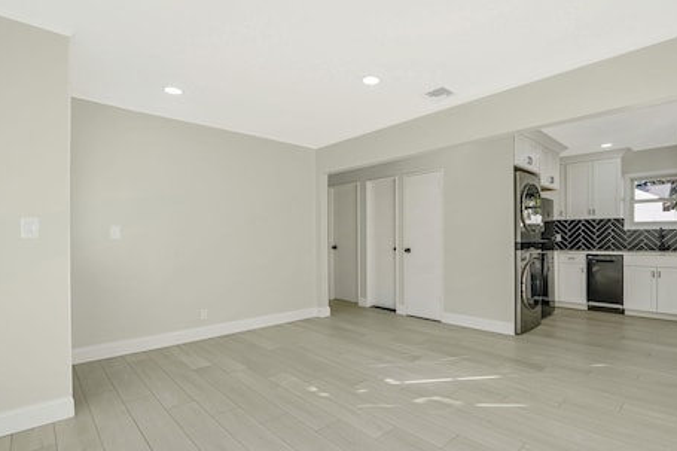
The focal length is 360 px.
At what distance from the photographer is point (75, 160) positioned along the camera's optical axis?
3.55 metres

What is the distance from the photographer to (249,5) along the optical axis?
6.91 feet

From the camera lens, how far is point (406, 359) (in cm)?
327

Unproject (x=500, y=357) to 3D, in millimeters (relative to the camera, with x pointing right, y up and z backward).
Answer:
(1519, -1227, -3191)

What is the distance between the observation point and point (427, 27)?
2221mm

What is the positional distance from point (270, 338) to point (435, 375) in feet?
6.47

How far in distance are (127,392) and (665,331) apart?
17.8 feet

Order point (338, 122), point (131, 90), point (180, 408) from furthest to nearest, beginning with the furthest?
point (338, 122)
point (131, 90)
point (180, 408)

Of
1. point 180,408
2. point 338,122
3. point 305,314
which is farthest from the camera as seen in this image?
point 305,314

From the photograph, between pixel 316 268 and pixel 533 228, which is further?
pixel 316 268

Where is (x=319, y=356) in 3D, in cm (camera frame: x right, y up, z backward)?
(-15, -124, -345)

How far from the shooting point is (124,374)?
3.17 metres

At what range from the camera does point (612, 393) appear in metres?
2.35

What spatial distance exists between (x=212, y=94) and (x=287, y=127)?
3.52 ft

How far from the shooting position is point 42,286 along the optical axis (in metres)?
2.39

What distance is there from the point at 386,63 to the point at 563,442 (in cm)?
267

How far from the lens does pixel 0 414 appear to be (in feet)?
7.37

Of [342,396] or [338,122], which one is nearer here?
[342,396]

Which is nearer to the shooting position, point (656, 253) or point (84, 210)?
point (84, 210)

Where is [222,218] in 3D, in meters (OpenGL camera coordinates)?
(-1.30, 0.08, -4.41)

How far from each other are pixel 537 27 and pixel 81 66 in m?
3.21

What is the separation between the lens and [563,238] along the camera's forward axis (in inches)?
225

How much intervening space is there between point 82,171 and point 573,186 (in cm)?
635
